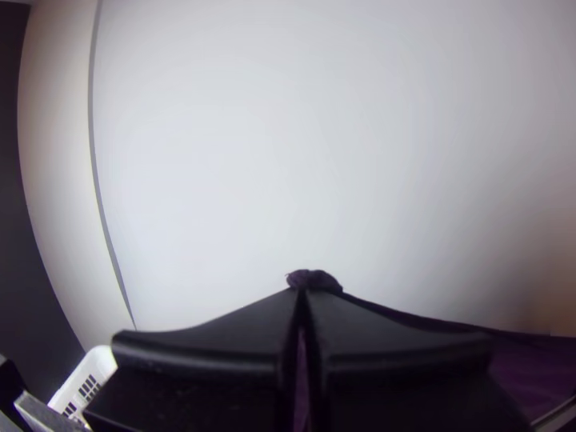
Q1. Judge whether the spot at (190,125) lies more than 960 mm away from the camera.
Options: Yes | No
A1. No

Q2. depth of the spot at (353,41)
Options: 856 mm | 483 mm
A2. 483 mm

Q3. i need the depth for the spot at (296,253)
Options: 637 mm | 299 mm
A3. 637 mm

Q4. Is the spot at (303,116) located more distant from the camera compared to the spot at (189,227)?
Options: No | Yes
A4. No

Q5. Let me know whether the spot at (109,130) is farther from the camera than 300 mm.
Options: Yes | No
A5. Yes

Q6. Depth estimate for the spot at (210,191), please.
Options: 636 mm | 927 mm
A6. 636 mm

Q7. Can you estimate how far the spot at (189,227) is from the spot at (109,130)?
Options: 384 mm | 192 mm
A7. 384 mm

